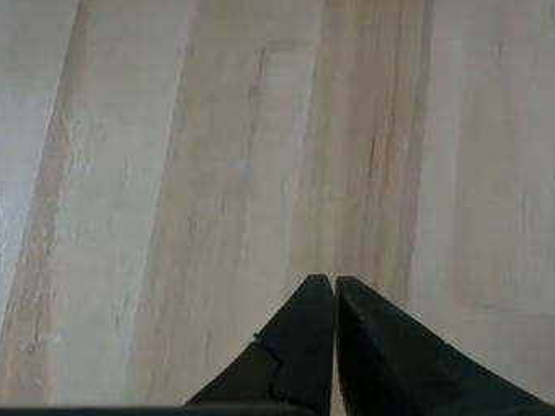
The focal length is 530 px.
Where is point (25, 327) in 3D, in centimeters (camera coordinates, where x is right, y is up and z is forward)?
(-8.0, -3.8, 16.7)

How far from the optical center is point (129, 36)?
182 mm

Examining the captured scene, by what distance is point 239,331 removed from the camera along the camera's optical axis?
0.497 ft

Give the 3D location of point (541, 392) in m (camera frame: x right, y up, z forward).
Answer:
(0.066, -0.046, 0.131)

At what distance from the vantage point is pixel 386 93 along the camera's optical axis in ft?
0.52

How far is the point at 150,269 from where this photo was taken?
6.37 inches

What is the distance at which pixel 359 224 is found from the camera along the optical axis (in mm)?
150

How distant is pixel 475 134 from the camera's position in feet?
0.49

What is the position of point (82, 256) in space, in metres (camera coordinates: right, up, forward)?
(-0.062, -0.016, 0.168)

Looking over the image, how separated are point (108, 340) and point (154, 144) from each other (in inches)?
2.46

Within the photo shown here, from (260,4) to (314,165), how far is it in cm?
5.9

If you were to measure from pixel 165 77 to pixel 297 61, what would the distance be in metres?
0.04

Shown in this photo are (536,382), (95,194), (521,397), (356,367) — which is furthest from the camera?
(95,194)

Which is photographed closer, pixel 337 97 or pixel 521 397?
pixel 521 397

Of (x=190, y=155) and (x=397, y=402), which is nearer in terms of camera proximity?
(x=397, y=402)

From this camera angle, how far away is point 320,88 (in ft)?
0.53

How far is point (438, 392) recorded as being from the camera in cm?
6.1

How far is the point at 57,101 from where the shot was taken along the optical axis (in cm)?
18.3

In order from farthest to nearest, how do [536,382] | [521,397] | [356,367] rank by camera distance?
[536,382] > [356,367] > [521,397]

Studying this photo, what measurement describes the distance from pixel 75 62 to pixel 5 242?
66 millimetres

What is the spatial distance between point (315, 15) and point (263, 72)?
0.03 metres

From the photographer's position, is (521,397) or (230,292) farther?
(230,292)

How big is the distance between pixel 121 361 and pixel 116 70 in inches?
3.76
